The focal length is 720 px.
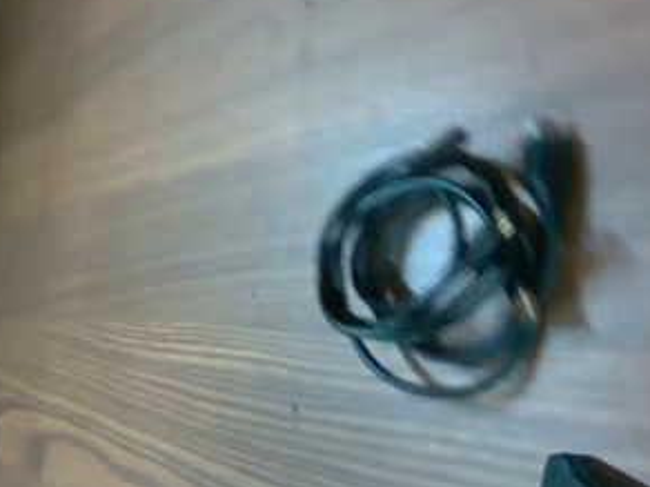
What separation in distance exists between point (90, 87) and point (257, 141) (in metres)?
0.298

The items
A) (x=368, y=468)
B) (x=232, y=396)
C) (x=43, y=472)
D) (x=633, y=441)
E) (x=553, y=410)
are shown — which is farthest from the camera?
(x=43, y=472)

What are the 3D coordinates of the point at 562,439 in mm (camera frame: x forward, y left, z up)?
(332, -100, -84)

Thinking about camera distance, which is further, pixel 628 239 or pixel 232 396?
pixel 232 396

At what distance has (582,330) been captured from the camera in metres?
0.333

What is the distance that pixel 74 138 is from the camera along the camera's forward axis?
726mm

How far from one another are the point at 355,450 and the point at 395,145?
0.172m

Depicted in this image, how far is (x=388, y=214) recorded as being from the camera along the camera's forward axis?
408 mm

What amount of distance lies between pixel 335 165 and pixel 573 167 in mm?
151

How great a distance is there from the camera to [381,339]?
0.362 meters

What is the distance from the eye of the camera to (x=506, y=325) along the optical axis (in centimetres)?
35.5

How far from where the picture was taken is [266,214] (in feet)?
1.610

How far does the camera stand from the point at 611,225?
13.08 inches

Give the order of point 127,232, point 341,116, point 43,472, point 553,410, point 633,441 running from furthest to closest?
point 43,472
point 127,232
point 341,116
point 553,410
point 633,441

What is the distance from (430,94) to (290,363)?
0.594 ft

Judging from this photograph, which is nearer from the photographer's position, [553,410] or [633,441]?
[633,441]

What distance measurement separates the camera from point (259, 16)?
53.3 centimetres

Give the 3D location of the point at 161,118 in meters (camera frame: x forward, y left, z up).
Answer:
(0.610, 0.142, 0.108)

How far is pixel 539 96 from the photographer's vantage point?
1.197 ft

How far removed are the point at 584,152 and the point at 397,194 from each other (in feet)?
0.302

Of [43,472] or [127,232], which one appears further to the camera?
[43,472]

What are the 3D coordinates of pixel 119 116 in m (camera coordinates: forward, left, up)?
(0.664, 0.196, 0.121)

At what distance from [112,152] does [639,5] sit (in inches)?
18.51
